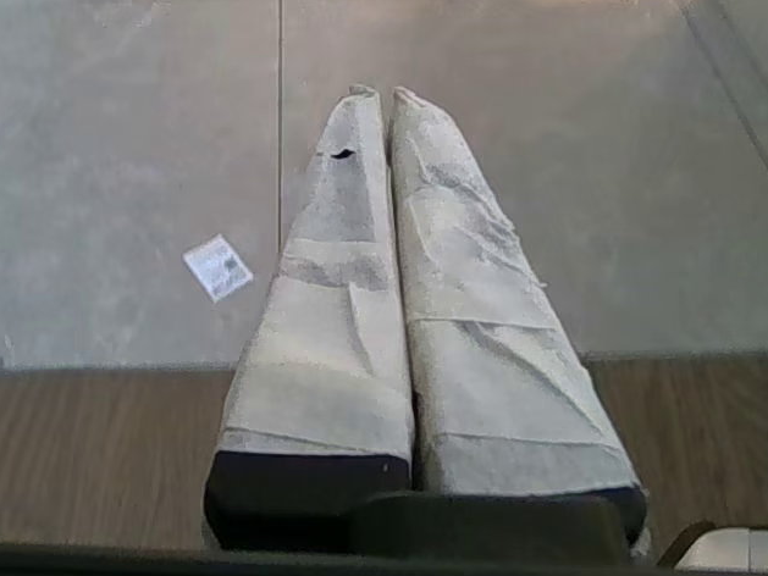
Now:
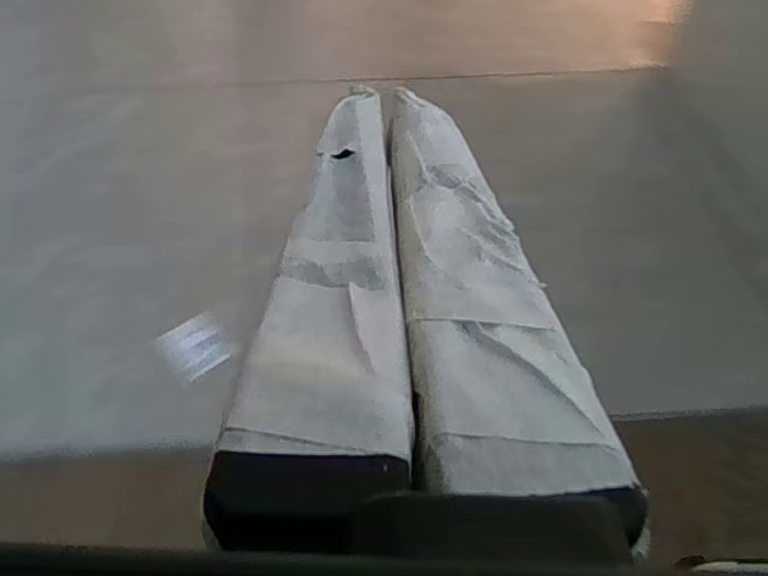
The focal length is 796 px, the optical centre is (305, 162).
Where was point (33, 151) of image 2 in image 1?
[56, 62]
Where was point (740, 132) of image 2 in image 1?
out of view
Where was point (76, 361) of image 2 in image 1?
[100, 278]
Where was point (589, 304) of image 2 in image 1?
[620, 237]
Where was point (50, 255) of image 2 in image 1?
[74, 169]
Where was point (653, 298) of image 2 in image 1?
[687, 233]
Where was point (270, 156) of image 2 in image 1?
[298, 73]
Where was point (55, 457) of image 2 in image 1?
[80, 371]
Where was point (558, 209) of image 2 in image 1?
[594, 137]
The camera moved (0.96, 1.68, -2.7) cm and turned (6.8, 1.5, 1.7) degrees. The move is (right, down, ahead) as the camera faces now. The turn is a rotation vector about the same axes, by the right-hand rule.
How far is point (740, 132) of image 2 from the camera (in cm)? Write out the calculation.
Same point in image 1: out of view, so can't triangulate
Estimated depth ≈ 108.6 cm
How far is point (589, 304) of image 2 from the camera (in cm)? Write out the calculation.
Same point in image 1: (620, 237)
Lens distortion: small
With the camera's turn undone = (620, 237) rotated by (-6.8, -1.5, -1.7) degrees = (605, 323)
Shift in y = 323 − 304 = 19 px
Pixels from centre = 323 − 162 = 161 px
Depth = (focal length × move down − pixels from centre × move ahead) / shift = (796 × 1.68 − 161 × (-2.7)) / 19 = (1337.28 − (-434.7)) / 19 = 1771.98 / 19 = 93.3 cm
